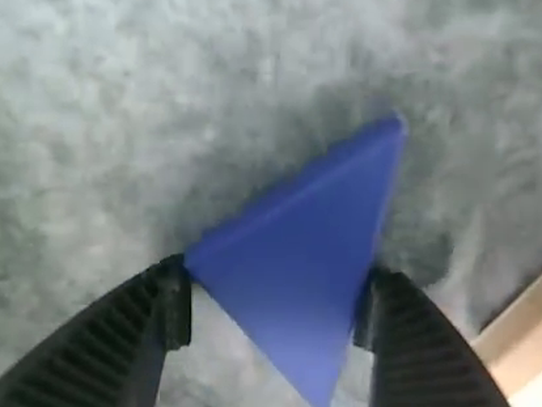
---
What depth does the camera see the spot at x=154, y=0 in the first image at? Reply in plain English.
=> As far as I can tell, the spot at x=154, y=0 in the first image is 9.4 centimetres from the camera.
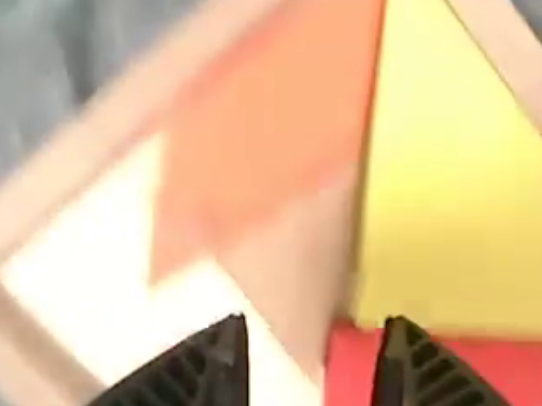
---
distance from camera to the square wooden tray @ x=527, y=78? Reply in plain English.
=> The depth at the square wooden tray @ x=527, y=78 is 14.0 centimetres.
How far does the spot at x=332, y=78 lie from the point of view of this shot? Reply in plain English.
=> The camera sees the spot at x=332, y=78 at a depth of 13.9 centimetres.
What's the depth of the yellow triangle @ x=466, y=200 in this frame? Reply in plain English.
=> As far as I can tell, the yellow triangle @ x=466, y=200 is 14.5 centimetres from the camera.
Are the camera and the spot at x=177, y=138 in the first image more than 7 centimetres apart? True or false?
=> True
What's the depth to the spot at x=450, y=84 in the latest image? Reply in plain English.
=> From the lens, the spot at x=450, y=84 in the latest image is about 14.0 centimetres away.
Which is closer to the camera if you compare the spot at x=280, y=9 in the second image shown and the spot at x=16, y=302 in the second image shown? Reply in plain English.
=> Of the spot at x=280, y=9 in the second image shown and the spot at x=16, y=302 in the second image shown, the camera is closer to the spot at x=280, y=9 in the second image shown.
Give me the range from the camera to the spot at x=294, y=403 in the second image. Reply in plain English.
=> The spot at x=294, y=403 in the second image is at a depth of 16.3 centimetres.
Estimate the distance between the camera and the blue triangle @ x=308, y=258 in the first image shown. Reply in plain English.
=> Along the camera's viewing axis, the blue triangle @ x=308, y=258 in the first image shown is 11.0 centimetres out.
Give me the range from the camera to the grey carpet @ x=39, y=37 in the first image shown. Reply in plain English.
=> In camera coordinates, the grey carpet @ x=39, y=37 in the first image shown has a depth of 9.6 centimetres.
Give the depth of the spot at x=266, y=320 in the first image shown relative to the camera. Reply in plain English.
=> The spot at x=266, y=320 in the first image shown sits 11.6 centimetres from the camera.
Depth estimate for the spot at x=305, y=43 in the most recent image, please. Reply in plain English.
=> In camera coordinates, the spot at x=305, y=43 in the most recent image has a depth of 13.8 centimetres.
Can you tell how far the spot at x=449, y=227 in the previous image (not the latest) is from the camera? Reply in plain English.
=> The spot at x=449, y=227 in the previous image (not the latest) is at a depth of 11.6 centimetres.
